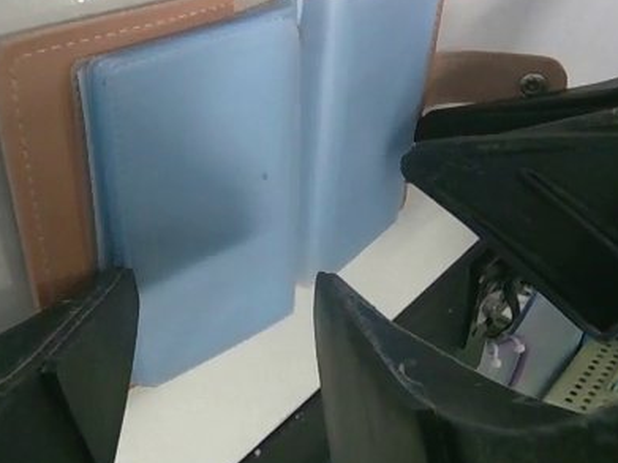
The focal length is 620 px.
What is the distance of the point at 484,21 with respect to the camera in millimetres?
254

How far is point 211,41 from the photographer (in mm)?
134

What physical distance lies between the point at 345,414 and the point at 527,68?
0.596ft

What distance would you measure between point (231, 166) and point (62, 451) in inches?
3.34

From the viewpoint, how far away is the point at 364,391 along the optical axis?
0.087 m

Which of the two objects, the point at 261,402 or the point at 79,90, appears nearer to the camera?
the point at 79,90

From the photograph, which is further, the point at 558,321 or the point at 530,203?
the point at 558,321

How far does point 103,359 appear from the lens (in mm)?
113

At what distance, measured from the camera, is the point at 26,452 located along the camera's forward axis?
74 millimetres

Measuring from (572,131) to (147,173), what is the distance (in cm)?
12.9

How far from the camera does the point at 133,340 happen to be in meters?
0.143

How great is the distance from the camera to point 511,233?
8.15 inches

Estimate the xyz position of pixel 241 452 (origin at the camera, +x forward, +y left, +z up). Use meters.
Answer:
(0.245, 0.027, -0.087)

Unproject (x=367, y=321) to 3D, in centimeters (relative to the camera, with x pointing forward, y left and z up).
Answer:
(10.8, -1.0, -1.5)

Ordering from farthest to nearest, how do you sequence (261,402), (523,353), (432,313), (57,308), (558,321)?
(558,321) → (523,353) → (432,313) → (261,402) → (57,308)

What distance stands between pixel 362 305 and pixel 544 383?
0.685 m

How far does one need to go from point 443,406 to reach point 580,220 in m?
0.145

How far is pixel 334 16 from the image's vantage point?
164 millimetres

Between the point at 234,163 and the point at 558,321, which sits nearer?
the point at 234,163

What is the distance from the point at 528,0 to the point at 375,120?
0.421 ft

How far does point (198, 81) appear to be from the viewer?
13.6cm

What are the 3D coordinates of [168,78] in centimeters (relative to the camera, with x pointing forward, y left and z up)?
(12.9, 3.0, 3.3)

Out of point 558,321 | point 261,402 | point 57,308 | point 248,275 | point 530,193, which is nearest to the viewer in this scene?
point 57,308
